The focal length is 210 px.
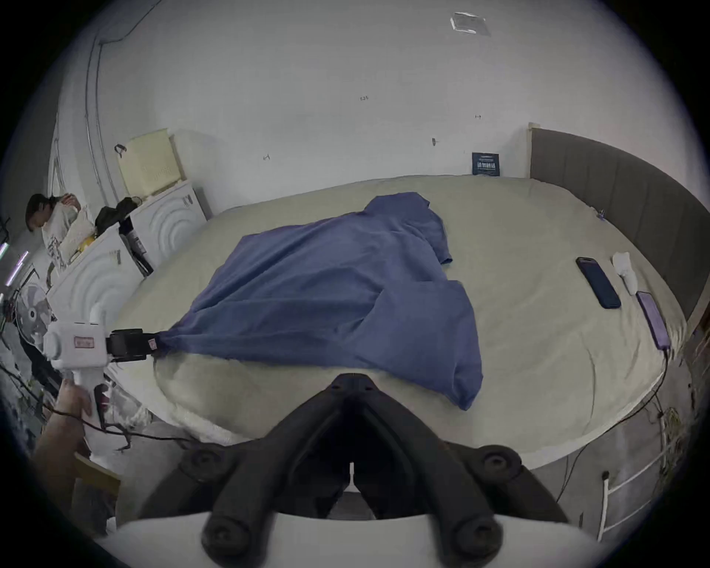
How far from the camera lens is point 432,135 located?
2.936 feet

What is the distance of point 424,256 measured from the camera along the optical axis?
358 mm

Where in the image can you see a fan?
(32, 315)

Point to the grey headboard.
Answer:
[615, 200]

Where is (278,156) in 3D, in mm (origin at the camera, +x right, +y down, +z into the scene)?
(-460, -767, 1056)

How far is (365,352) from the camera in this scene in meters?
0.248

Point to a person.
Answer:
(53, 223)

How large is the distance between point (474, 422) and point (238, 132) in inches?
62.50

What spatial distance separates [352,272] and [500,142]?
122.9cm

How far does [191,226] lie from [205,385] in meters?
1.344

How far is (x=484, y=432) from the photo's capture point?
0.510 ft

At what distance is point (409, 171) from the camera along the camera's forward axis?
3.420 feet

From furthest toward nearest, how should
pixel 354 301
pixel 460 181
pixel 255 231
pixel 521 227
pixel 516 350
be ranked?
pixel 460 181, pixel 255 231, pixel 521 227, pixel 354 301, pixel 516 350

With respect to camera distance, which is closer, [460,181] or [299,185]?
[460,181]

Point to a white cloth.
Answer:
[624, 269]

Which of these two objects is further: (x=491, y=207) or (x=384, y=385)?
(x=491, y=207)

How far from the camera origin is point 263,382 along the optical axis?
24.6 cm

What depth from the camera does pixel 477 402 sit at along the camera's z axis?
183mm

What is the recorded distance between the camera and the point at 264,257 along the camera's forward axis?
0.476 meters

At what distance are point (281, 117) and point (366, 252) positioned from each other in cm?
109.5

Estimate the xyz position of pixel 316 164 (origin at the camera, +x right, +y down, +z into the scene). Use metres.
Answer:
(-0.224, -0.691, 1.077)
